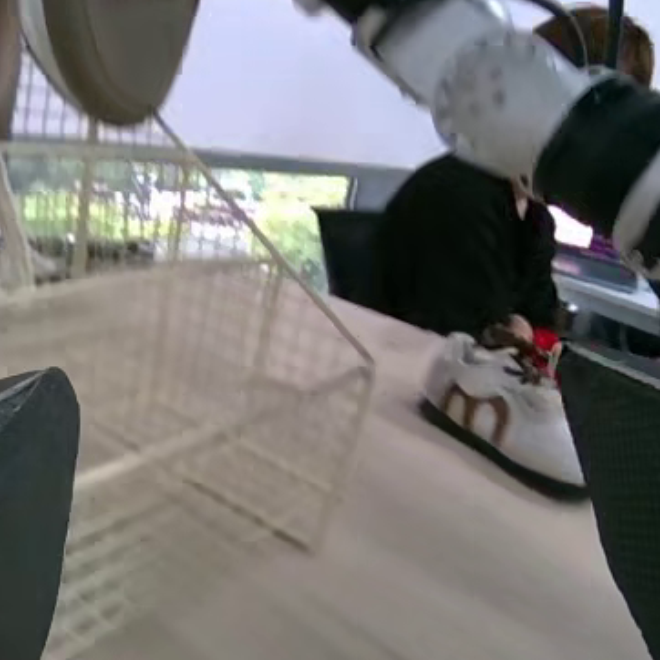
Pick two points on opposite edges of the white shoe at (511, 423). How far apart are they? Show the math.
True size ≈ 7.0 cm
Opposite edges: (489, 458), (543, 375)
Size in the image = √((543 − 489)² + (458 − 375)²) = 99 px
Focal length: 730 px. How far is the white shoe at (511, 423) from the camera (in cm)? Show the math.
Distance = focal length × true size / size in the image = 730 × 7.0 / 99 = 51.6 cm
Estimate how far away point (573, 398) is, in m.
0.10
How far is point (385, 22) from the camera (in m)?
0.33
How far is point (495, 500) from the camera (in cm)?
46.1
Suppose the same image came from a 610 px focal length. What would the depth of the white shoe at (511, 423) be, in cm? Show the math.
Distance = focal length × true size / size in the image = 610 × 7.0 / 99 = 43.1 cm
